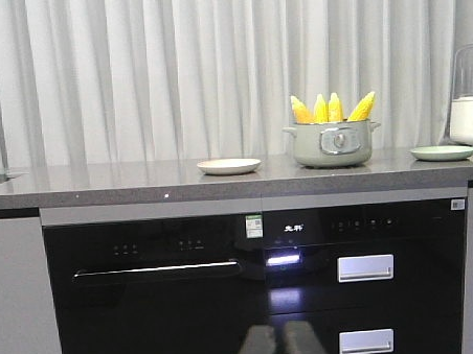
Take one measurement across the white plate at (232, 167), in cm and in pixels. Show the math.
Actual size ≈ 17.1 cm
Edges: (199, 167), (256, 167)
Size in pixels = 256 − 199 = 57 px
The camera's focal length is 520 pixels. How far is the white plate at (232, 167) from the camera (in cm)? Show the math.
Depth = focal length × actual size ÷ size in pixels = 520 × 17.1 ÷ 57 = 156.0 cm
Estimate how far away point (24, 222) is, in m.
1.351
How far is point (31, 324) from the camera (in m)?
1.417
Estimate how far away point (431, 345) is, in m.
1.576
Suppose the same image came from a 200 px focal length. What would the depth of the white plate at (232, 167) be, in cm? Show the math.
Depth = focal length × actual size ÷ size in pixels = 200 × 17.1 ÷ 57 = 60.0 cm
